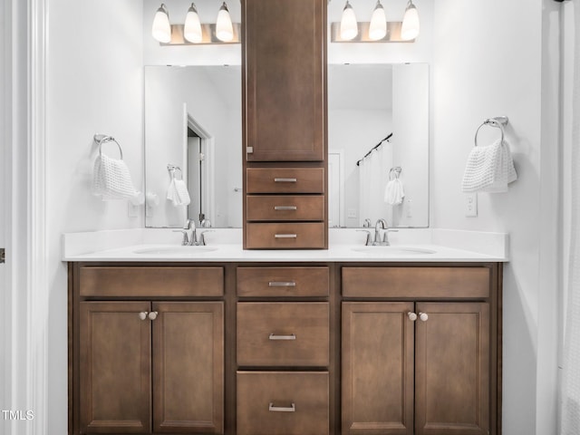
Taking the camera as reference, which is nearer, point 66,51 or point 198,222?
point 66,51

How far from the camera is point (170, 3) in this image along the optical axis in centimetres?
201

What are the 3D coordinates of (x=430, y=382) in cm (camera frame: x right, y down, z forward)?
(59, 70, 130)

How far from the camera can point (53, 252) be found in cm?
130

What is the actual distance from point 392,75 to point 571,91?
1.00m

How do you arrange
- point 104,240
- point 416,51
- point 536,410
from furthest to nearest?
point 416,51 > point 104,240 > point 536,410

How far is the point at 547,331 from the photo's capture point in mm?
1169

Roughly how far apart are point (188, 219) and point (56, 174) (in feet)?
2.48

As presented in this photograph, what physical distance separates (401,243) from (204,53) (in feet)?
5.78

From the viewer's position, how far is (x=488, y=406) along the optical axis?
1.30 meters

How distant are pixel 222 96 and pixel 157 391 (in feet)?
5.45

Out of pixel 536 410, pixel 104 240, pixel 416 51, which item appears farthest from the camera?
pixel 416 51

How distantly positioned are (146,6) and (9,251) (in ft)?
5.63

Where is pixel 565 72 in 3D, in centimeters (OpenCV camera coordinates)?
(101, -53, 112)

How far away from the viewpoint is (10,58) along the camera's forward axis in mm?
1189

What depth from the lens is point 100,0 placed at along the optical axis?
1.59 metres

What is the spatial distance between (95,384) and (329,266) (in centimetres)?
113

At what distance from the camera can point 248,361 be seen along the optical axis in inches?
51.3

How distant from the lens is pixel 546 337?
1172 millimetres

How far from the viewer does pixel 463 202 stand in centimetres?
162

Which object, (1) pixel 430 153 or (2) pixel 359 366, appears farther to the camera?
(1) pixel 430 153

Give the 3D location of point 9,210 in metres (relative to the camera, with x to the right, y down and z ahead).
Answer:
(-1.09, -0.03, 1.20)

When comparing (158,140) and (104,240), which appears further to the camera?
(158,140)
